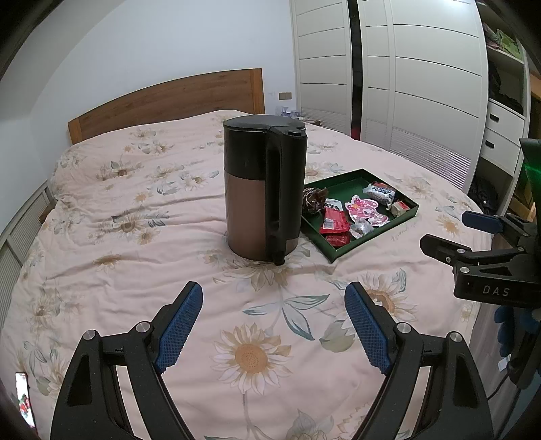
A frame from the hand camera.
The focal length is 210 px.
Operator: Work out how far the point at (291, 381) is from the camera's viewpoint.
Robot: 19.1 cm
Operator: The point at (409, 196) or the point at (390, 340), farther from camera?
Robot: The point at (409, 196)
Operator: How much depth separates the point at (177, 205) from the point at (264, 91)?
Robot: 128.8 cm
